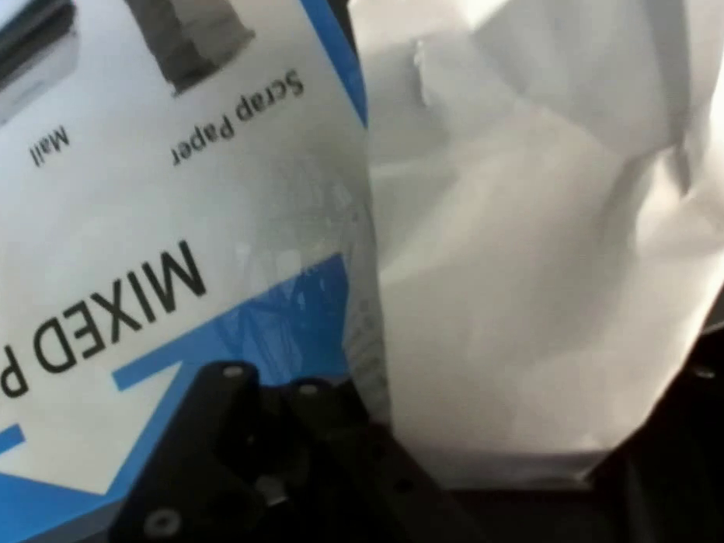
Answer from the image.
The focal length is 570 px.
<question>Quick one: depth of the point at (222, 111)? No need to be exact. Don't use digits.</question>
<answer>Seventeen centimetres</answer>
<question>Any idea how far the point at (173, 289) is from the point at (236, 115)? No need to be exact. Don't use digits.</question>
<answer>Six centimetres</answer>
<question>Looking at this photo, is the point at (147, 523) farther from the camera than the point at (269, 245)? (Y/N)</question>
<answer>N</answer>
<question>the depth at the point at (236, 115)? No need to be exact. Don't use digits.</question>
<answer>Seventeen centimetres</answer>
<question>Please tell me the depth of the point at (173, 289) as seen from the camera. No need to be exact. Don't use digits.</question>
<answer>Seventeen centimetres</answer>
